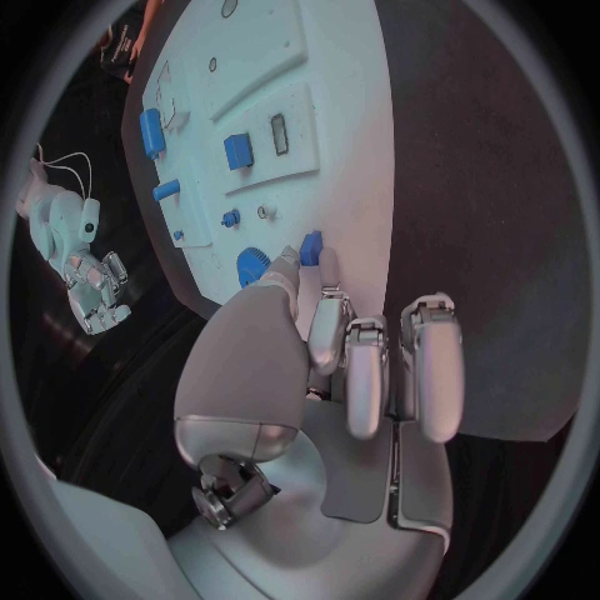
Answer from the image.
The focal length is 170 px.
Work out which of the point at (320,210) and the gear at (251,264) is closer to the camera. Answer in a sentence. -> It looks like the point at (320,210) is nearer.
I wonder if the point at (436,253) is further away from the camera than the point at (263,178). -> No.
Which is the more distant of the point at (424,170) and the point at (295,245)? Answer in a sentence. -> The point at (295,245) is farther.
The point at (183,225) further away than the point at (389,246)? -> Yes.
